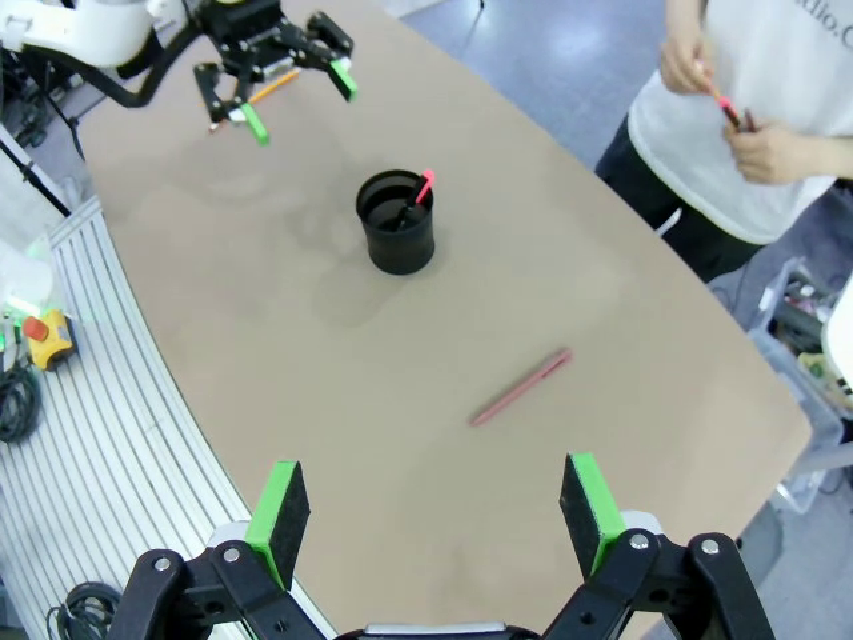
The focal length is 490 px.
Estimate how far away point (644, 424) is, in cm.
50.8
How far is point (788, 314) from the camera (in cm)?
128.5
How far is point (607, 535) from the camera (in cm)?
9.4
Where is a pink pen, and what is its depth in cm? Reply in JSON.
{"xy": [561, 359], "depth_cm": 53.2}
